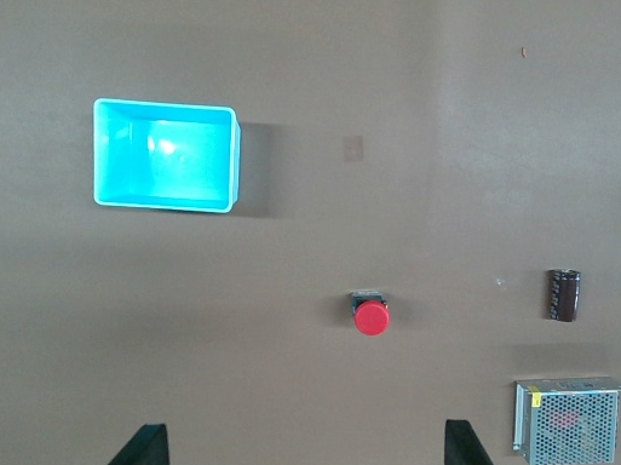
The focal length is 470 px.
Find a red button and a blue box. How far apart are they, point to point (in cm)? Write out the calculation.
Red button: pixel (372, 316), depth ≈ 51.0 cm
Blue box: pixel (167, 156), depth ≈ 55.6 cm
Offset in the image plane ≈ 30.2 cm
Depth offset = 55.6 − 51.0 = 4.6 cm
Distance = √(offset in the image plane² + depth offset²) = √(30.2² + 4.6²) = 30.5 cm
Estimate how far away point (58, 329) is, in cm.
57.9
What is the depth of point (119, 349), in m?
0.585
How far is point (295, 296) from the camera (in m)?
0.584
